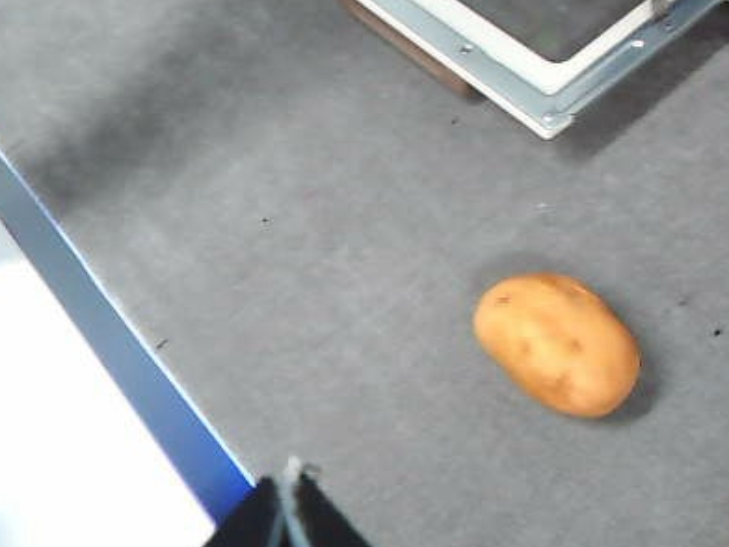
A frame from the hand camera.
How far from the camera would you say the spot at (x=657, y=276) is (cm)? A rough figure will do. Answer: I'd estimate 51 cm.
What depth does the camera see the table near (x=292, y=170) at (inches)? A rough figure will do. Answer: Somewhere near 23 in.
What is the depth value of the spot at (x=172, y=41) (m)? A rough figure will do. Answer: Estimated at 0.66 m.
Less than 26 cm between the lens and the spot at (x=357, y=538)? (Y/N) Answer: Y
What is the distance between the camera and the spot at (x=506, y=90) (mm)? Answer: Estimated at 532 mm.
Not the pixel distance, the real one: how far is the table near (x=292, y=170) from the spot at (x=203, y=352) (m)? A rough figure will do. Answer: approx 0.14 m
